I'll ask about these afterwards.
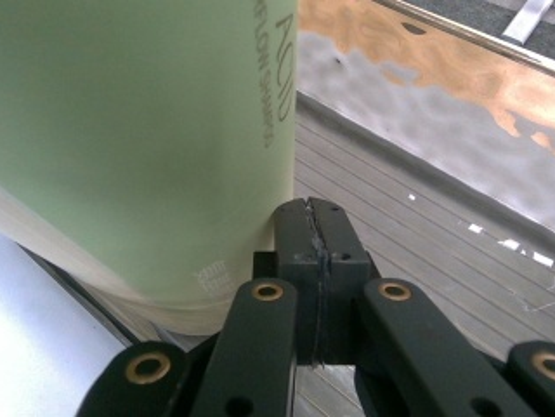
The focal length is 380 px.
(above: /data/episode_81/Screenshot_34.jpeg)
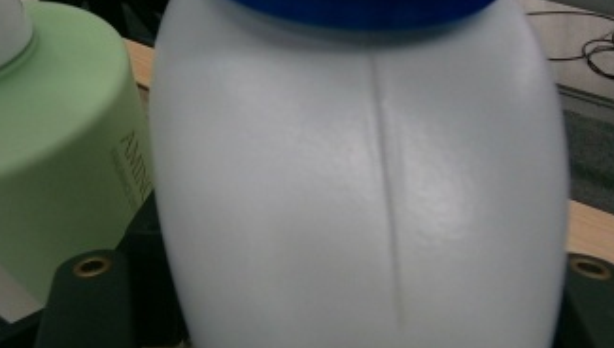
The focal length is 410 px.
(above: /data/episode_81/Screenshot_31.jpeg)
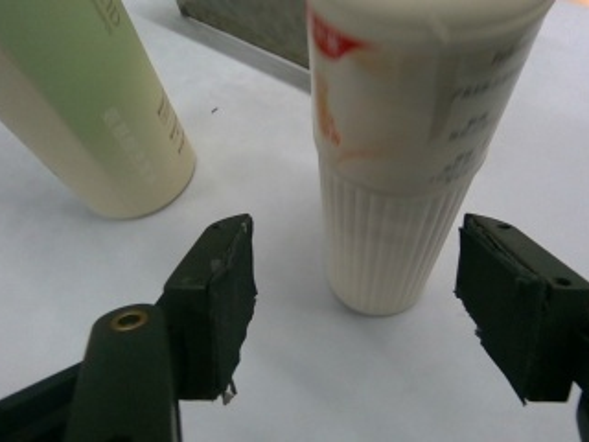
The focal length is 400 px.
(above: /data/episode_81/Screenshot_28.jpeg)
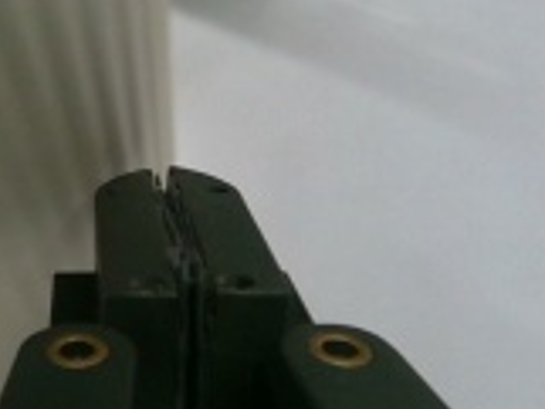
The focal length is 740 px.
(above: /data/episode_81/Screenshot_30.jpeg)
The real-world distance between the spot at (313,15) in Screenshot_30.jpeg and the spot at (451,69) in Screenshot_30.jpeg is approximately 0.034 m.
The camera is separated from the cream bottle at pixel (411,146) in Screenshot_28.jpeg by 0.101 m.
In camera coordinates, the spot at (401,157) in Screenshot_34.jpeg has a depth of 0.204 m.
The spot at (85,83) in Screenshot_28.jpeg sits 0.181 m from the camera.
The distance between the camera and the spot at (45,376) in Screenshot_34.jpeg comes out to 0.158 m.
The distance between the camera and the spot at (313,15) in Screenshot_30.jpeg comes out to 0.184 m.
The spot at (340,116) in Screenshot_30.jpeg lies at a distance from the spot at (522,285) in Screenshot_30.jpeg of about 0.050 m.
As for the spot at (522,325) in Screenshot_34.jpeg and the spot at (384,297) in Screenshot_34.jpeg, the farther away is the spot at (522,325) in Screenshot_34.jpeg.
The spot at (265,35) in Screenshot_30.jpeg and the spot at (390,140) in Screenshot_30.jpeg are 0.039 m apart.
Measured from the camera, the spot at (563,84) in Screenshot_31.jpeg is 1.522 m away.
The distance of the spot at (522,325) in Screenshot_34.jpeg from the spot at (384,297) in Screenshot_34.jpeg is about 0.135 m.
